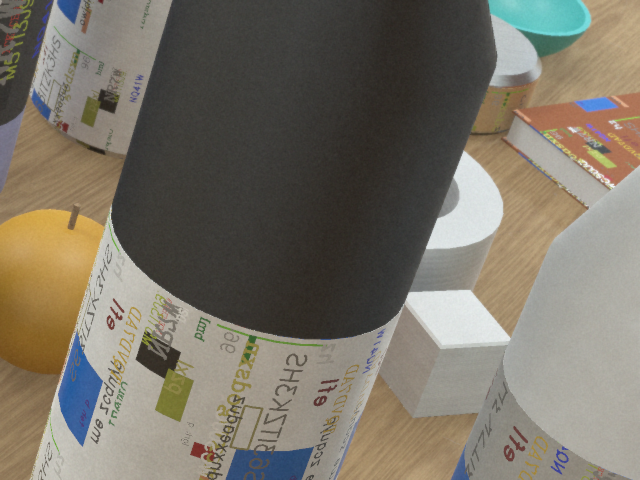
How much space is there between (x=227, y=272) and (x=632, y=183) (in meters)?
0.111

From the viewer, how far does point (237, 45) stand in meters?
0.551

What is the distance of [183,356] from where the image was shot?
1.941ft

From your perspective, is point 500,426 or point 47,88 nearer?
point 500,426

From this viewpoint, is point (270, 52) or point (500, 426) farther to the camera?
point (500, 426)

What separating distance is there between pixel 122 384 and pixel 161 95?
3.32 inches

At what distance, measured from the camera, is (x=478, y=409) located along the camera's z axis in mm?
867

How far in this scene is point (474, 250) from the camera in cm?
88.9

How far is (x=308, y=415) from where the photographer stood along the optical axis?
60.6cm

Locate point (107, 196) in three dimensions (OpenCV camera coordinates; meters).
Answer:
(-0.090, -0.018, 0.925)

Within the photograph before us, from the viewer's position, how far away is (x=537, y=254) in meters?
0.995

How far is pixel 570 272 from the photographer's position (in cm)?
58.6

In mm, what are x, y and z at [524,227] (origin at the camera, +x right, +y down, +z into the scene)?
(95, -6, 1013)

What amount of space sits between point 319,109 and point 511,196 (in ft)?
1.623

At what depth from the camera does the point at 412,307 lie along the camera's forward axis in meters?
0.852
